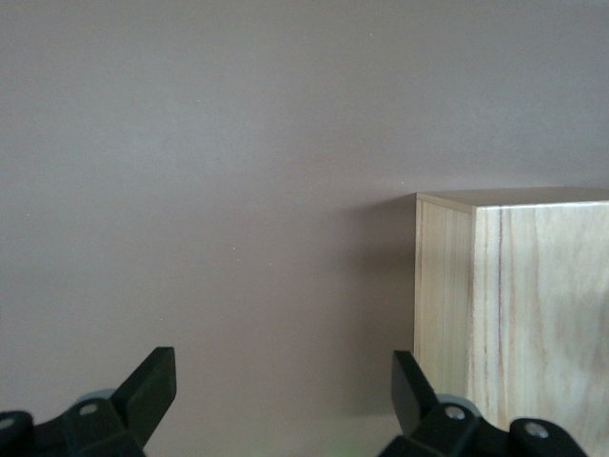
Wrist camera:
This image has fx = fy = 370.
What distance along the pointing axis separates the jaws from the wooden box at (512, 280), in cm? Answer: 25.6 centimetres
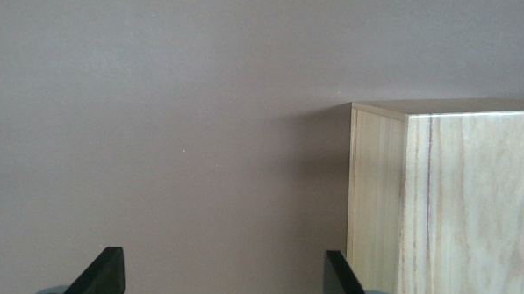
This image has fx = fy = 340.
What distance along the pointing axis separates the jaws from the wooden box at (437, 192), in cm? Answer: 26.4 centimetres
